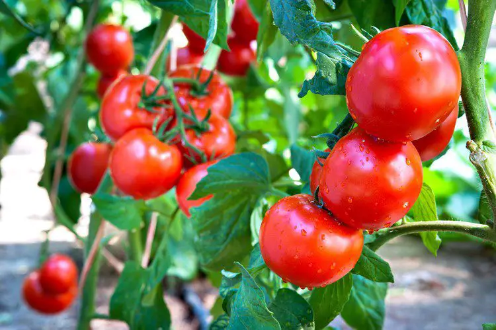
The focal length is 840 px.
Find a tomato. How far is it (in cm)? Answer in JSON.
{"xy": [404, 83], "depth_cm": 50.8}
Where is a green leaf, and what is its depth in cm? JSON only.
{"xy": [427, 215], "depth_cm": 62.4}
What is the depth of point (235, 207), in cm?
78.7
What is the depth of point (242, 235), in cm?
79.7
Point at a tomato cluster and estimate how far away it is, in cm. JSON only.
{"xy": [369, 156], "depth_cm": 53.3}
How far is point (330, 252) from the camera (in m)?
0.55
